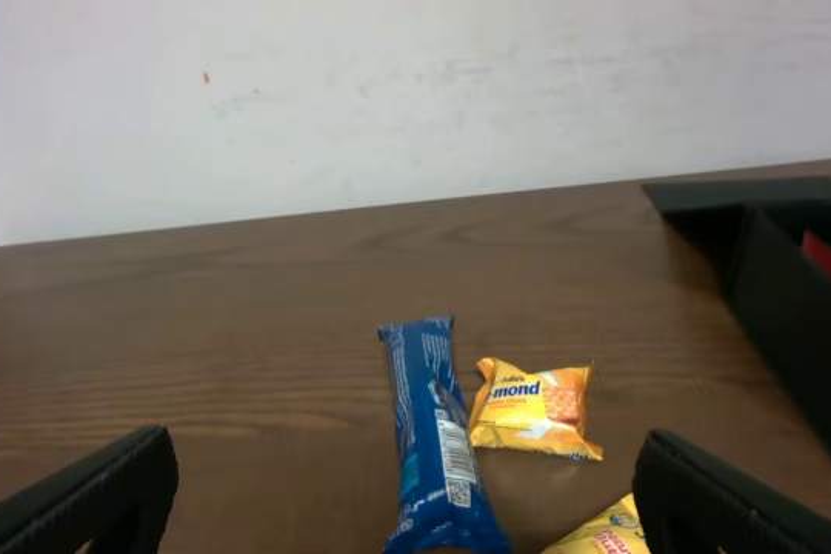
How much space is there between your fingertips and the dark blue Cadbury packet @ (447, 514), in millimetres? ~148 millimetres
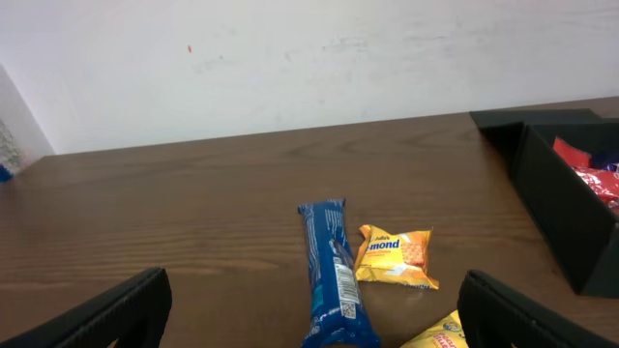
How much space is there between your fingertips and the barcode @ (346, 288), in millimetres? ~157 millimetres
